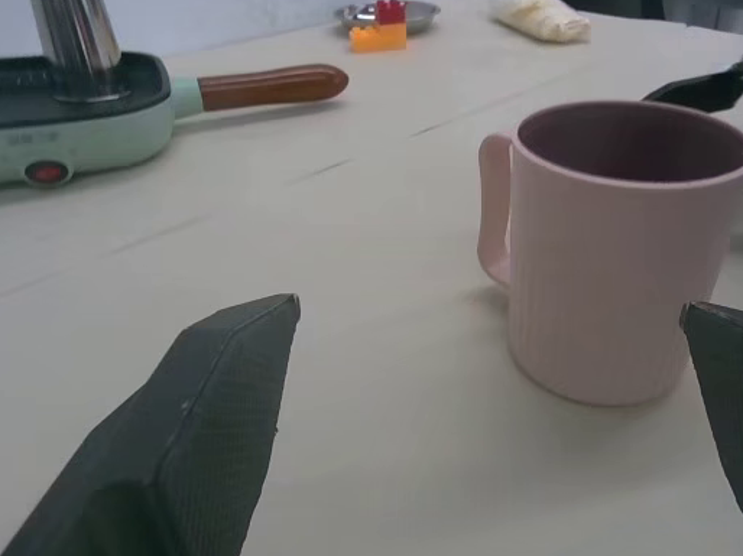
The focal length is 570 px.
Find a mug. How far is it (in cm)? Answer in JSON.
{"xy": [626, 267], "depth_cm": 18.1}
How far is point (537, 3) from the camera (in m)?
0.73
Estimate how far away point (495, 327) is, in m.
0.25
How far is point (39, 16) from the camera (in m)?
0.40
